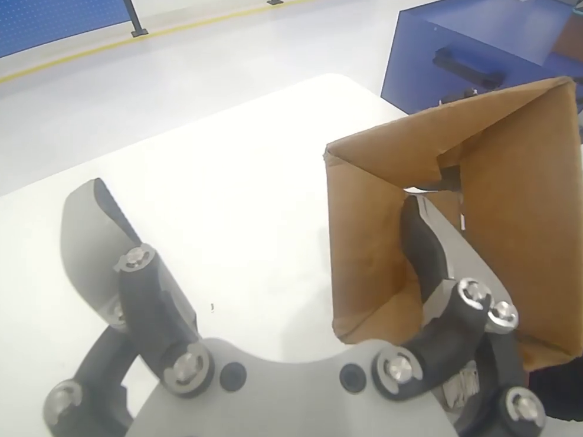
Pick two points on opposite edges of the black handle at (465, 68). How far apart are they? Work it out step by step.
Physical size ≈ 14.3 cm
Opposite edges: (434, 54), (502, 84)
Size in the image = √((502 − 434)² + (84 − 54)²) = 74 px
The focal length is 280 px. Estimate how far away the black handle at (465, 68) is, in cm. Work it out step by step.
Distance from the camera = focal length × physical size ÷ size in the image = 280 × 14.3 ÷ 74 = 54.1 cm
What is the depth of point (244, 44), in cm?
243.4
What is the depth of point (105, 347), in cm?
7.9
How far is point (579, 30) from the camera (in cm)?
49.2
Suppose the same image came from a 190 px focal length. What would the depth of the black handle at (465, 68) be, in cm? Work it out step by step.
Distance from the camera = focal length × physical size ÷ size in the image = 190 × 14.3 ÷ 74 = 36.7 cm
